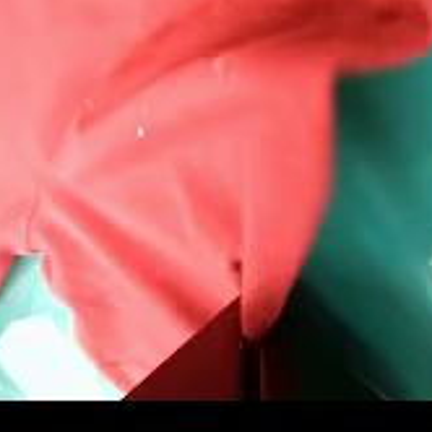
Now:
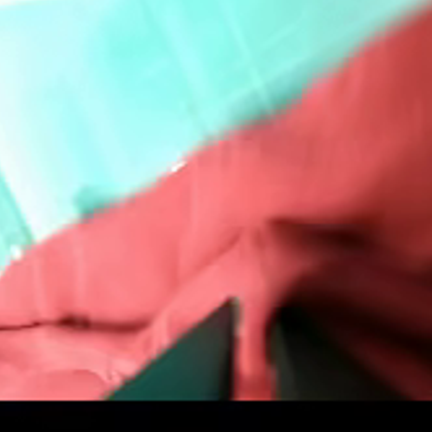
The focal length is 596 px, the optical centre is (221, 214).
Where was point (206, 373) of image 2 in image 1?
on the gripper
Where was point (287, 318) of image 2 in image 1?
on the gripper
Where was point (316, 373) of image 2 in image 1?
on the gripper
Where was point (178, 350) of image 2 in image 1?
on the gripper
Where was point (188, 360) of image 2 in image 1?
on the gripper
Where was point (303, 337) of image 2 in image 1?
on the gripper
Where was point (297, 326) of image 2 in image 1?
on the gripper
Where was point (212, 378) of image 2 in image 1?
on the gripper
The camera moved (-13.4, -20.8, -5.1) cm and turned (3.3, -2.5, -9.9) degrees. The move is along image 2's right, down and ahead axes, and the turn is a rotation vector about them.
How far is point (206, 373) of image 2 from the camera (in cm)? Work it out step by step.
Same point in image 1: it moves with the camera, so can't triangulate
Depth by eye: about 13.8 cm
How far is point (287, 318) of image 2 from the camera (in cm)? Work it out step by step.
Same point in image 1: it moves with the camera, so can't triangulate
Depth by eye: about 17.1 cm
